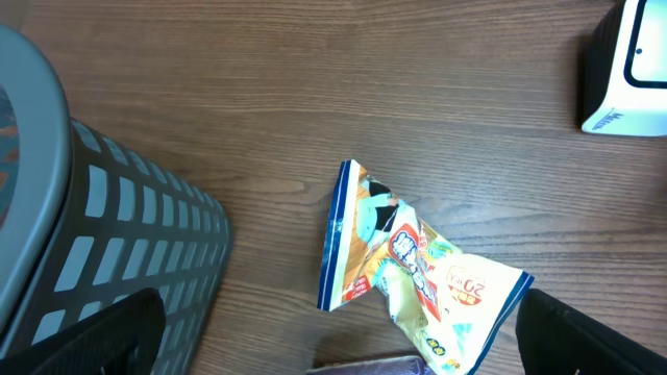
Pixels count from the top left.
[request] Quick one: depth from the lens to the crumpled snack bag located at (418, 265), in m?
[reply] The camera is 0.290 metres from the crumpled snack bag located at (418, 265).
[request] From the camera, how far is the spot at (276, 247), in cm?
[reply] 38.9 centimetres, roughly.
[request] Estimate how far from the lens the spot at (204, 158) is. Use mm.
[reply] Estimated at 424 millimetres.
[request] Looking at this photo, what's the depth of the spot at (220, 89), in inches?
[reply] 17.3 inches, roughly.
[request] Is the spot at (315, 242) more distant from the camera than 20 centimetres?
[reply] yes
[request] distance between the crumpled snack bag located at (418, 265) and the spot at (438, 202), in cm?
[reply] Somewhere around 10.6 centimetres.
